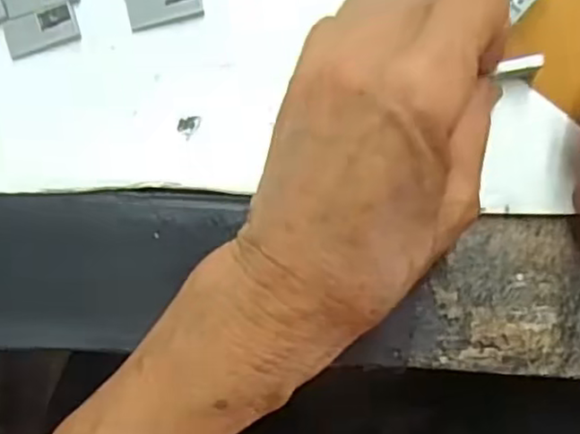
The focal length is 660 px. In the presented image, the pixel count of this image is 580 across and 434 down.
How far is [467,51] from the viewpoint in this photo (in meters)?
0.173

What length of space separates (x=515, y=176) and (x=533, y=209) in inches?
0.51

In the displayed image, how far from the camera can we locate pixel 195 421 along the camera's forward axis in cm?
19.1

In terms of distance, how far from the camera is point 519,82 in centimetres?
24.1

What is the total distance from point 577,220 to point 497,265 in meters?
0.031

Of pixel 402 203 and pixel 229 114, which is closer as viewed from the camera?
pixel 402 203

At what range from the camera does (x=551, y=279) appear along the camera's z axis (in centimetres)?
24.6

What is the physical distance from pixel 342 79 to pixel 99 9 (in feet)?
0.381

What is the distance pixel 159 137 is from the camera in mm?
238

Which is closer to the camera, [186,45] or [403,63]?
[403,63]

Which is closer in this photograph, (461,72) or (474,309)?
(461,72)

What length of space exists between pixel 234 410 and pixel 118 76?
12.9cm

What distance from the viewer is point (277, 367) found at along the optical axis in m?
0.186

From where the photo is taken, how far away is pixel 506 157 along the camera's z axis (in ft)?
0.793

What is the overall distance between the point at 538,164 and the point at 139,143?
0.140 m

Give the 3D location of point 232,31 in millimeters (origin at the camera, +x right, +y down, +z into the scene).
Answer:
(-21, -68, 245)

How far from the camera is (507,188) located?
0.789 feet

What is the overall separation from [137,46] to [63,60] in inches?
1.13

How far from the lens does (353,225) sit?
176 mm

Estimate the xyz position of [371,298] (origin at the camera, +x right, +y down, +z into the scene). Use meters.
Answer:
(0.022, 0.022, 0.180)

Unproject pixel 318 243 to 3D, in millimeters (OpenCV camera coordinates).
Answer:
(7, 7, 178)
